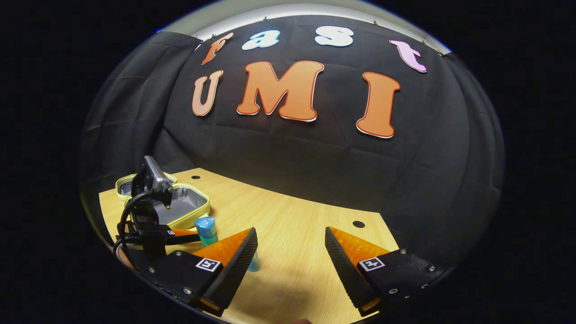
I need to know if the bottle at 207,229 is closer than 35 centimeters to the camera. Return a boolean. true
Tell me if point 190,171 is beyond 200 centimeters from the camera. Return a boolean. false
So which is further, point 313,110 or point 201,178? point 201,178
distance the bottle at 207,229 and point 275,211 33.1 centimeters
Where along the depth axis is point 170,170, counting from the camera? 74.2 centimeters
What's the range from the camera to point 356,211? 56.1 centimeters
How much distance separates the camera from point 344,195? 56.7 centimeters
What's the camera's distance to point 275,211? 50.6 centimeters
